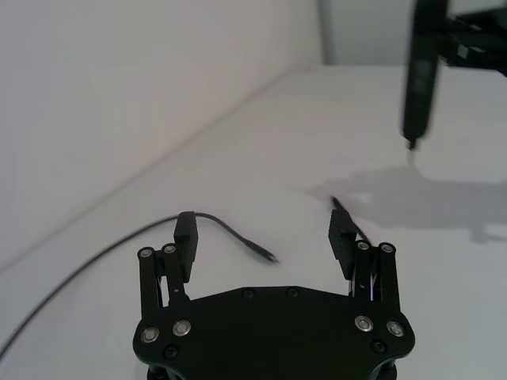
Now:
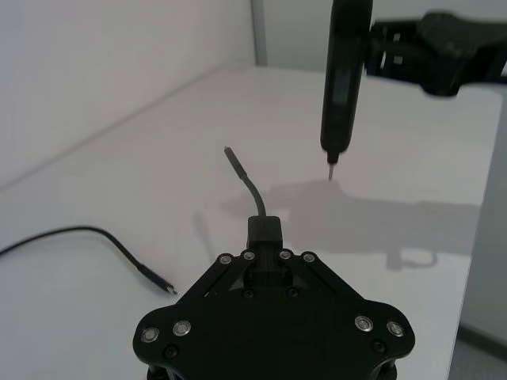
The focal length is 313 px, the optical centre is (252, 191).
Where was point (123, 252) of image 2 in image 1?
[230, 231]
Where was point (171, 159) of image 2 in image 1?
[258, 155]
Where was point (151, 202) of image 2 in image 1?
[246, 191]
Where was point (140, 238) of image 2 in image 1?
[241, 220]
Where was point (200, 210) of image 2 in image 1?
[289, 197]
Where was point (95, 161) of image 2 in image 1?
[194, 161]
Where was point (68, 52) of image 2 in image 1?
[171, 71]
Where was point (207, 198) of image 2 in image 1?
[295, 186]
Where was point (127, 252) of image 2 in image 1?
[234, 231]
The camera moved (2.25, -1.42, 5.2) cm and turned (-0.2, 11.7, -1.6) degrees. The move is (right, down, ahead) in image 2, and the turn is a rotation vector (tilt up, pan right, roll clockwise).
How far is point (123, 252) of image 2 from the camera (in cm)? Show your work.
Same point in image 1: (230, 231)
Lens distortion: small
Without the rotation = (230, 231) rotated by (0.2, -11.7, 1.6) degrees = (163, 230)
Shift in x = 163 − 123 = 40 px
Pixels from centre = 163 − 252 = -89 px
Depth = (focal length × move right − pixels from centre × move ahead) / shift = (313 × 2.25 − (-89) × 5.2) / 40 = (704.25 − (-462.8)) / 40 = 1167.05 / 40 = 29.2 cm
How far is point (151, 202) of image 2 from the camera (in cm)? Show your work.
Same point in image 1: (246, 191)
Lens distortion: small
Without the rotation = (246, 191) rotated by (0.2, -11.7, 1.6) degrees = (181, 189)
Shift in x = 181 − 151 = 30 px
Pixels from centre = 181 − 252 = -71 px
Depth = (focal length × move right − pixels from centre × move ahead) / shift = (313 × 2.25 − (-71) × 5.2) / 30 = (704.25 − (-369.2)) / 30 = 1073.45 / 30 = 35.8 cm
